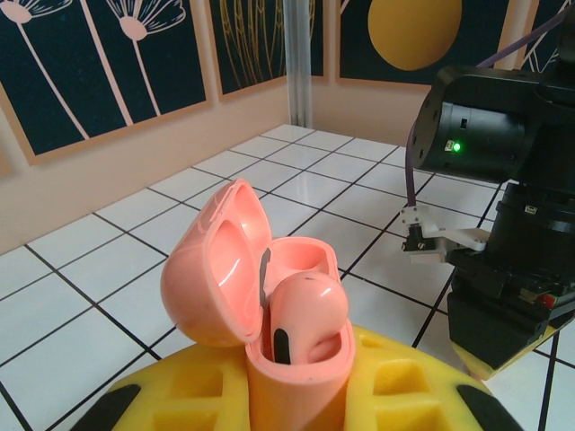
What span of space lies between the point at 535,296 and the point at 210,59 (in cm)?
63.1

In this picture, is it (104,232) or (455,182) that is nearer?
(104,232)

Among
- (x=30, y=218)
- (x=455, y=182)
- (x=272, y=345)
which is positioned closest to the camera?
(x=272, y=345)

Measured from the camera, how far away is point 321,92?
0.851 m

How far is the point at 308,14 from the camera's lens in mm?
777

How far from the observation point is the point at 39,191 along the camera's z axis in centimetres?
49.2

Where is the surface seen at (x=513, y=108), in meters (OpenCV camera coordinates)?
(0.136, -0.066, 0.211)

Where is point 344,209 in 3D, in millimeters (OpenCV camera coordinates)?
(87, -12, 527)

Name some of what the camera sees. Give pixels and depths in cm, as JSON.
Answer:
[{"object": "seated earbud", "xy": [305, 310], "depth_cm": 6.6}]

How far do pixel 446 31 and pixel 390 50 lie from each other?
108 mm

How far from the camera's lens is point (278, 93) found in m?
0.838

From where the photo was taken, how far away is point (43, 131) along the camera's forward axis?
477mm

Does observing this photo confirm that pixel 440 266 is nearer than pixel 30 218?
Yes

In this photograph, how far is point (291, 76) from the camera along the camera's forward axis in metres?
0.848

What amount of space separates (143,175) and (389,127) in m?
0.520

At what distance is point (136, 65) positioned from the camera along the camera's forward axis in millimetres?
552

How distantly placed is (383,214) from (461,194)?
139 millimetres

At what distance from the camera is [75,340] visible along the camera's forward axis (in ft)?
1.140
